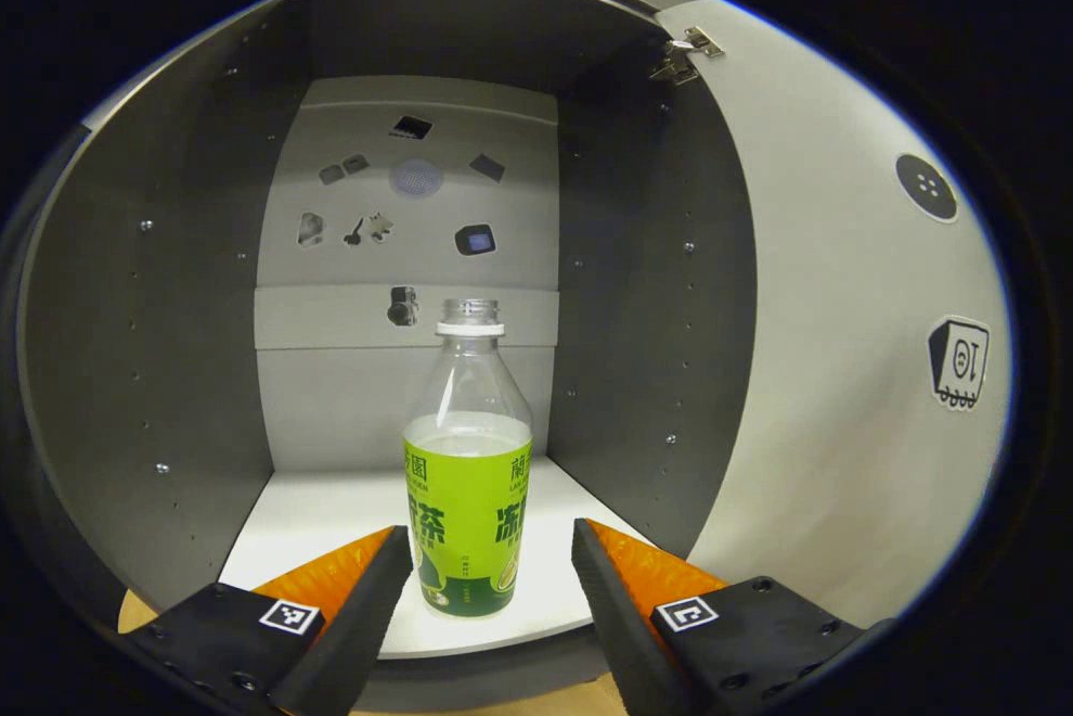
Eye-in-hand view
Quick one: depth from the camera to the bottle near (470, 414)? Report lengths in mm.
152
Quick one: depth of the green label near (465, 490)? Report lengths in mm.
139
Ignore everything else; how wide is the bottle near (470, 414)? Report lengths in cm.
5.5
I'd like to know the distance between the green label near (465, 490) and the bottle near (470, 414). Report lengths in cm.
3.8
